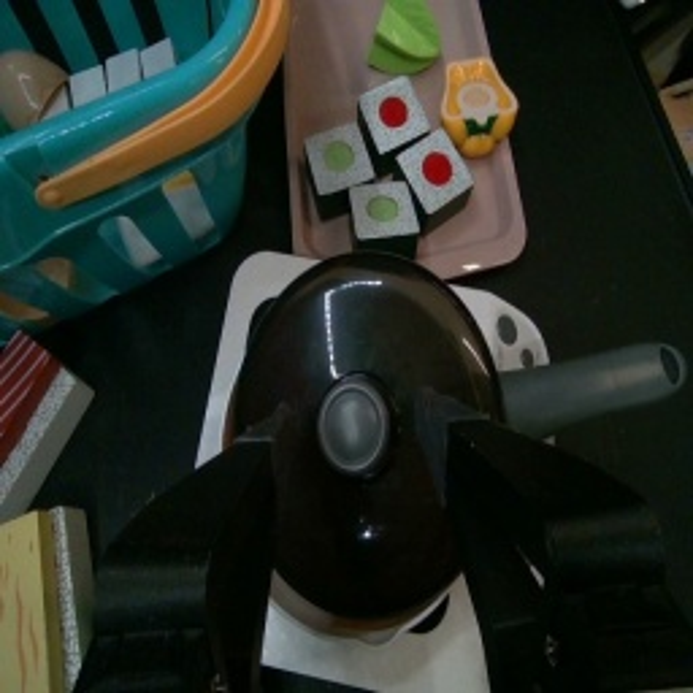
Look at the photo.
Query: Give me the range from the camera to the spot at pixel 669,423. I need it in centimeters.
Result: Around 26.1 cm.
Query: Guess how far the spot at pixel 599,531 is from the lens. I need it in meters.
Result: Around 0.073 m.
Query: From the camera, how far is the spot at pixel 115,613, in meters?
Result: Around 0.068 m.
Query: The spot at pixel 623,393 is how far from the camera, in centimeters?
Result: Around 20.6 cm.
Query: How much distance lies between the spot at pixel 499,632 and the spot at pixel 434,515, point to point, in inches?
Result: Around 2.1 in.
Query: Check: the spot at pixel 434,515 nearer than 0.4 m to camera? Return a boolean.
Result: True
